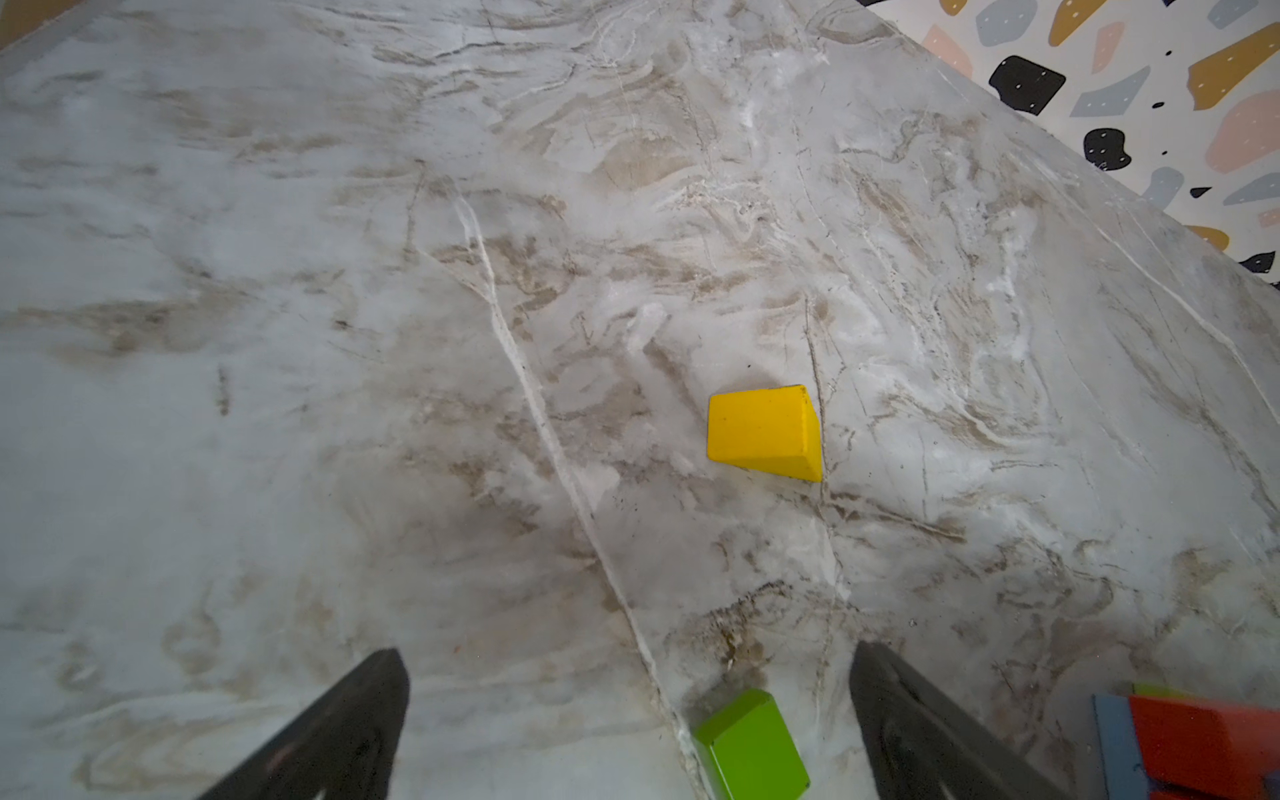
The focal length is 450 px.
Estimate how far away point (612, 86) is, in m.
0.25
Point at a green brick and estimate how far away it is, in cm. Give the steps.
Pixel: (752, 744)
Edge pixels: (713, 770), (791, 736)
Apparent span = sqrt((791 - 713)^2 + (770 - 736)^2) = 85 px
True span: about 3.0 cm
Distance = focal length * true span / apparent span = 450 * 3.0 / 85 = 15.9 cm
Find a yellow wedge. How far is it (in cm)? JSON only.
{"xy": [762, 432], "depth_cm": 19.0}
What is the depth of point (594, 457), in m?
0.18
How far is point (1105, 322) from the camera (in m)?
0.32
